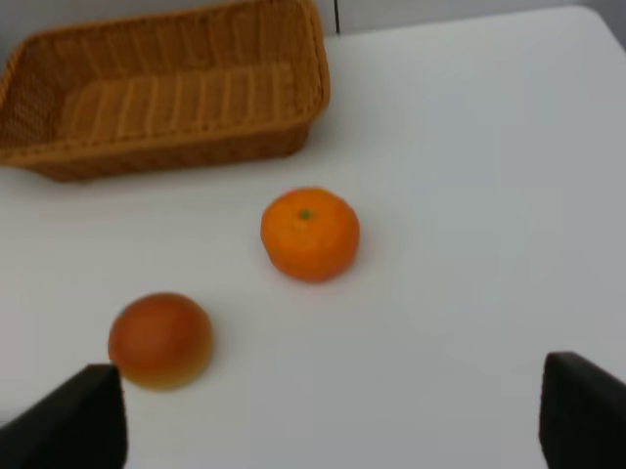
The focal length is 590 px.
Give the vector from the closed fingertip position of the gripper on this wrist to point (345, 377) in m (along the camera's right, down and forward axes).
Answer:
(0.018, 0.063, 0.274)

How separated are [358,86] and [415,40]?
94 mm

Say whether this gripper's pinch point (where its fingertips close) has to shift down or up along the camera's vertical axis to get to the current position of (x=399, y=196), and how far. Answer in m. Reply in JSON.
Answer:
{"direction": "up", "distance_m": 0.065}

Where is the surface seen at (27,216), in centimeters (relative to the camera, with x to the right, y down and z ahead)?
(-25.0, -1.9, 52.4)

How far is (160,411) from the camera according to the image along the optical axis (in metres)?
0.394

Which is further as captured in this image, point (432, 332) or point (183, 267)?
point (183, 267)

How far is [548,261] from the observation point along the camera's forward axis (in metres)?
0.433

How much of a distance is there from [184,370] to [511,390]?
0.683ft

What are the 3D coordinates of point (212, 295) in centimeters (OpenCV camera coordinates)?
(-7.6, 4.4, 44.8)

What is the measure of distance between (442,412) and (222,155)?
0.924 ft

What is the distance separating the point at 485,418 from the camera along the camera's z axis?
0.366m

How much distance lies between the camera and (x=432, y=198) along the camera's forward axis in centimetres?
48.5

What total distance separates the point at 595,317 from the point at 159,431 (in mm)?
299

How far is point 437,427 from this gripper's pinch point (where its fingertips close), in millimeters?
271

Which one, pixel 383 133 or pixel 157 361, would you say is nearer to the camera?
pixel 157 361

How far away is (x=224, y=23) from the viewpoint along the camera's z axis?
597 millimetres

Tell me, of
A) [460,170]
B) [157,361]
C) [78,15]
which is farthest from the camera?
[78,15]

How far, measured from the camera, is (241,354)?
41.3 centimetres

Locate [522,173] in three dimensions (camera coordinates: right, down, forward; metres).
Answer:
(0.174, -0.053, 0.491)

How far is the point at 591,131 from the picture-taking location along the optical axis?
0.512 metres

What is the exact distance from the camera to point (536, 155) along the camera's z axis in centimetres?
50.2

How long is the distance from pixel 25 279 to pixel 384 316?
11.37 inches

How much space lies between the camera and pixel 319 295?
1.432ft

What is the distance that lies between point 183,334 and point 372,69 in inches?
14.05

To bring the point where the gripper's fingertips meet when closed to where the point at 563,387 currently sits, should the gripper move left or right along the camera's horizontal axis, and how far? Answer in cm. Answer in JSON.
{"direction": "right", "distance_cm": 4.1}

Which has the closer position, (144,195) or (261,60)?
(144,195)

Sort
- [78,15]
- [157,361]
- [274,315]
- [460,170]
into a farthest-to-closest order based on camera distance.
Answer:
1. [78,15]
2. [460,170]
3. [274,315]
4. [157,361]
